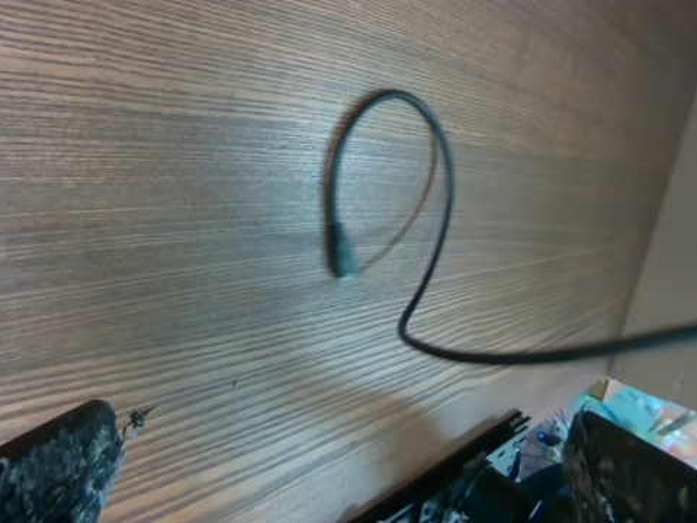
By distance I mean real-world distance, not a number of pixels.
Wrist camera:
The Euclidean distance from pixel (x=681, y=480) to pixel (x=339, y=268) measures 270 millimeters.
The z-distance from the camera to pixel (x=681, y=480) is 66 millimeters.
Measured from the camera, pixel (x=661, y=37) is 603 millimeters away.
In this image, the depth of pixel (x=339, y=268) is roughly 329 millimeters.
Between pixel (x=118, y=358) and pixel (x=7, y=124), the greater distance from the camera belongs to pixel (x=118, y=358).
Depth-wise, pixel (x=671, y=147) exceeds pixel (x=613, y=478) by 685 millimeters.
